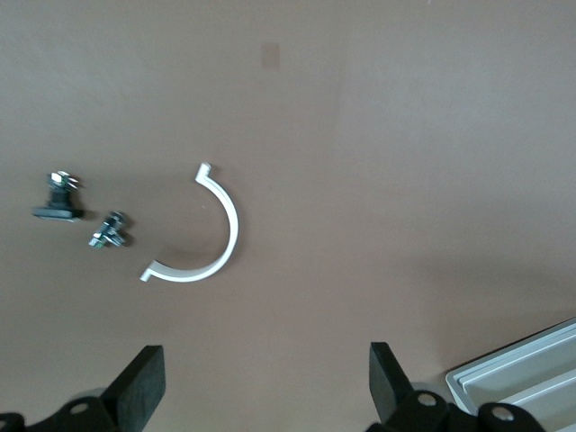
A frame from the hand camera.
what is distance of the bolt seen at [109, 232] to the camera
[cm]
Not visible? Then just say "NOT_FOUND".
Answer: 49.5
